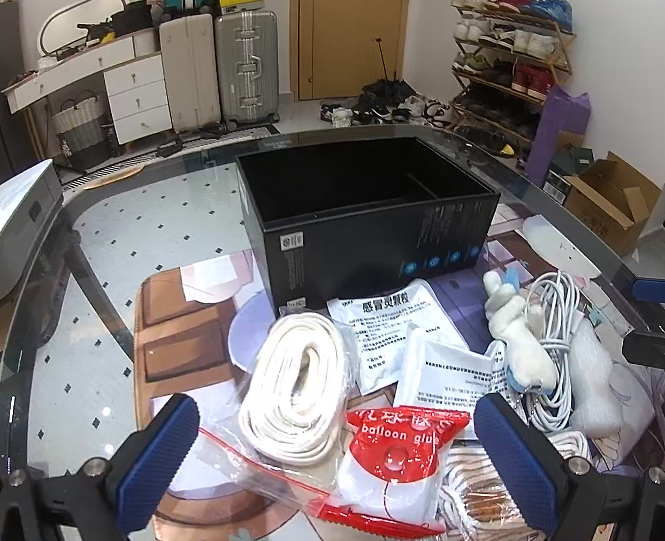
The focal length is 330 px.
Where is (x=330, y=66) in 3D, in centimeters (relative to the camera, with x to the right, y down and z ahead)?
(-1.8, -156.1, 216.9)

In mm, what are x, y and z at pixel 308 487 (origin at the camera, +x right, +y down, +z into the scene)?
(-12, 105, 135)

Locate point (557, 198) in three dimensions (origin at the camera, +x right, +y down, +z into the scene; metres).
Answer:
(1.009, -0.349, 1.209)

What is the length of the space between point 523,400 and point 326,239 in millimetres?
153

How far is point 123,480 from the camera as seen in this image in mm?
52

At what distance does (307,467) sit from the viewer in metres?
0.146

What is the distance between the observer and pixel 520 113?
1414mm

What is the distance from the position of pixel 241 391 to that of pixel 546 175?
1573 millimetres

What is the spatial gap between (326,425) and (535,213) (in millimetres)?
363

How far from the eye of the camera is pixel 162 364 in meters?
0.190

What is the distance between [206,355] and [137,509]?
150 millimetres

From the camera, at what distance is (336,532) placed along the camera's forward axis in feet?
0.403

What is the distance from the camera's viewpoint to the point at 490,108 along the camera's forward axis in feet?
4.947

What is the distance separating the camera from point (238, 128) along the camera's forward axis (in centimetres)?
178.7

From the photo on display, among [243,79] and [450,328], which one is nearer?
[450,328]

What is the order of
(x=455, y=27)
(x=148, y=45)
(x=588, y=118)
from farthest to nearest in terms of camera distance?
(x=455, y=27) > (x=148, y=45) > (x=588, y=118)

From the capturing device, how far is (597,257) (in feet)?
0.995

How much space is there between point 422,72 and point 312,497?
270.9cm

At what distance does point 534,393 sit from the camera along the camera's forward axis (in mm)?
162

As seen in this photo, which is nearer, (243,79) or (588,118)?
(588,118)

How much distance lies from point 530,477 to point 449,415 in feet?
0.278

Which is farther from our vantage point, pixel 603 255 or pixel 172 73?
pixel 172 73

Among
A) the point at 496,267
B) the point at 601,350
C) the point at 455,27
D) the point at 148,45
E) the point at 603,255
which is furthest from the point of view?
the point at 455,27
